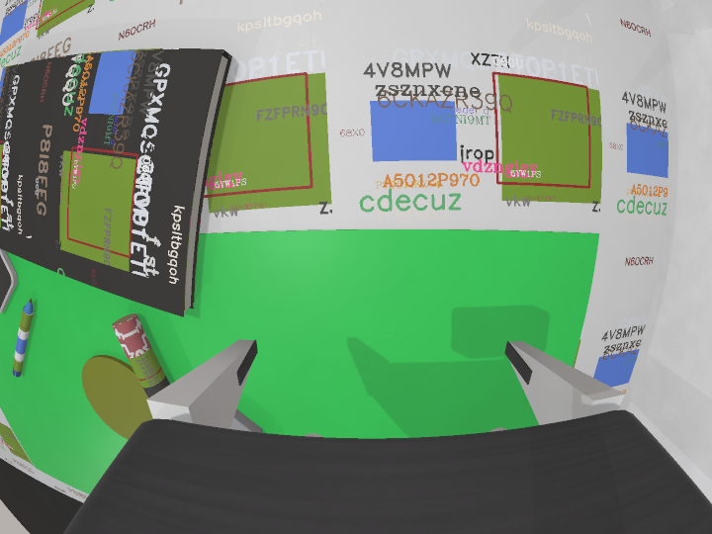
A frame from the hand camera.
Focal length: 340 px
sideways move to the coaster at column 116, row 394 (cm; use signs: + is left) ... 21.7
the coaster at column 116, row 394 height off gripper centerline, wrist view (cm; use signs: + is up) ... -11.2
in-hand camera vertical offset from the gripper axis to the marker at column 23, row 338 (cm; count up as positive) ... -7.0
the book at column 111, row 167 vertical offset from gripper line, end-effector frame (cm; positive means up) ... 7.0
